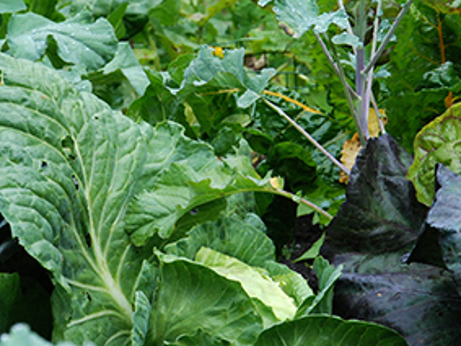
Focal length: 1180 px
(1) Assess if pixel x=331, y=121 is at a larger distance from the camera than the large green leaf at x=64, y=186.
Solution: Yes
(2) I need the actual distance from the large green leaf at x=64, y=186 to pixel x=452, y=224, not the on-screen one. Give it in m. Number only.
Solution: 0.40
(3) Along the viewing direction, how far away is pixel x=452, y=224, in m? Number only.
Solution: 1.19
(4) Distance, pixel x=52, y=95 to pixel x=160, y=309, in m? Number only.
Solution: 0.26
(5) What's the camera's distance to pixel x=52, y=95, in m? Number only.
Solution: 1.28
